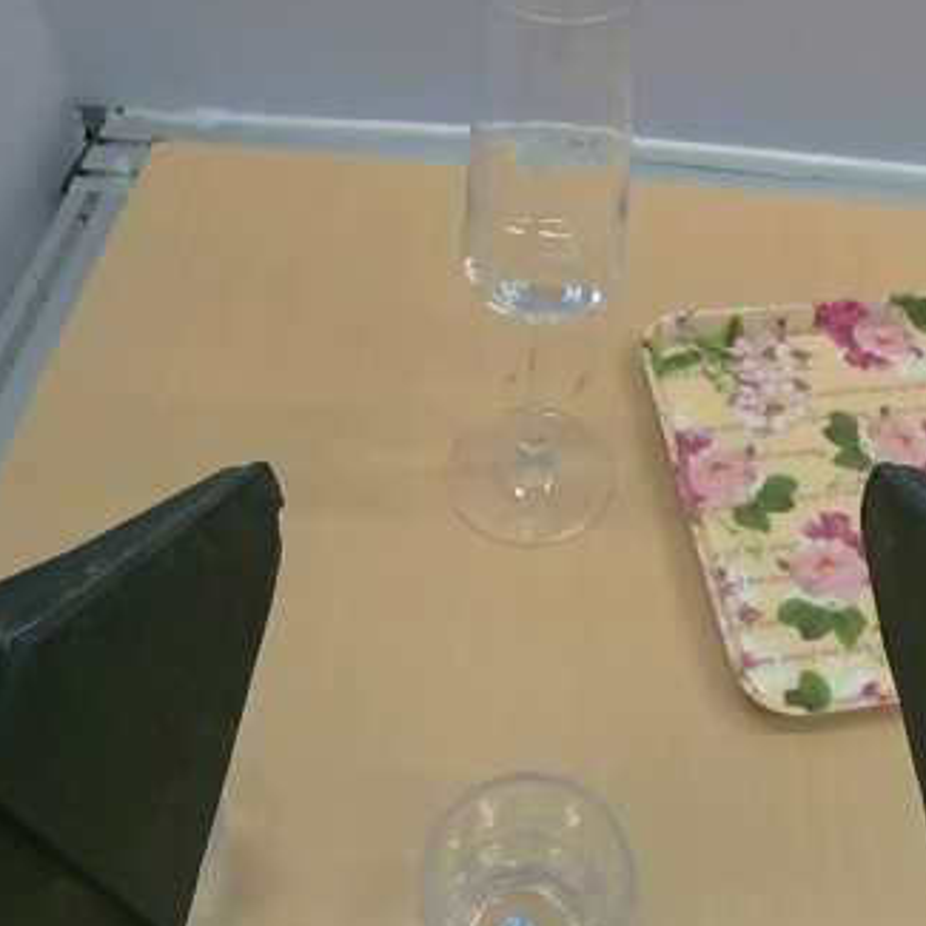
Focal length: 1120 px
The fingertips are 11.4 inches off the work surface.
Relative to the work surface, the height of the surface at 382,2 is 2.9 inches.
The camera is 16.1 inches above the work surface.
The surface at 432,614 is 0.0 inches above the work surface.
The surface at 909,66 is 2.6 inches above the work surface.
